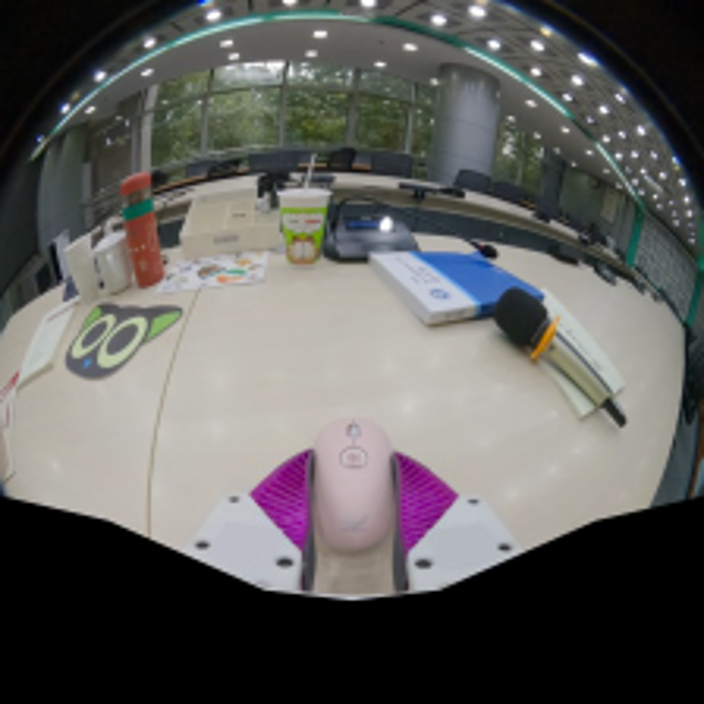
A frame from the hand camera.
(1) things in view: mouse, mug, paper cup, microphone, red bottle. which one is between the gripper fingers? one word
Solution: mouse
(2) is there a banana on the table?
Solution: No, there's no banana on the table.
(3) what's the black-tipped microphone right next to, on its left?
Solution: the blue and white box or book
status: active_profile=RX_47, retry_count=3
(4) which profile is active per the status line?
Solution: The active profile is RX_47.
(5) Which lies at a shorter distance from the camera: pixel (473, 347) or the pale pink computer mouse at (350, 485)?
Solution: pale pink computer mouse at (350, 485)
